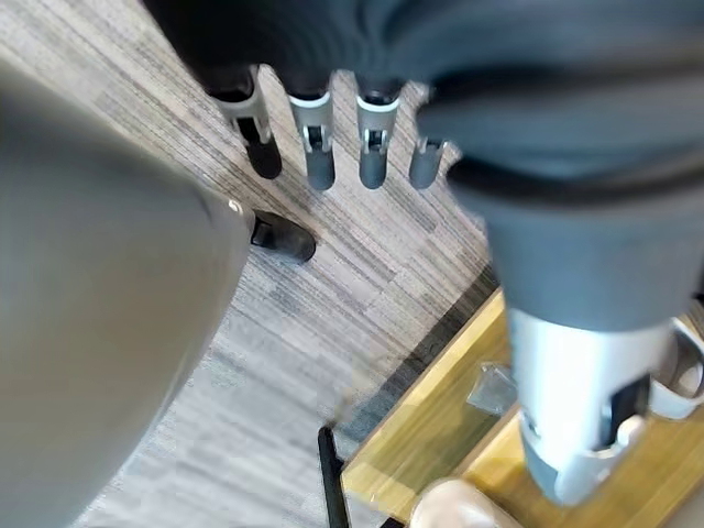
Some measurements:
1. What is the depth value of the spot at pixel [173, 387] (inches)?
7.3
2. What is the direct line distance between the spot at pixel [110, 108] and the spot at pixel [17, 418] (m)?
0.572
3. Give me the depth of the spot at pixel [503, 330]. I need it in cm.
64.4
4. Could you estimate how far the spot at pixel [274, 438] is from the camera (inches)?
27.3
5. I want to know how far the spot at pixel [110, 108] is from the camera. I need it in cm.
51.3
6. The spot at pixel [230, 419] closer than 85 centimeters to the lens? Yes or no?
yes
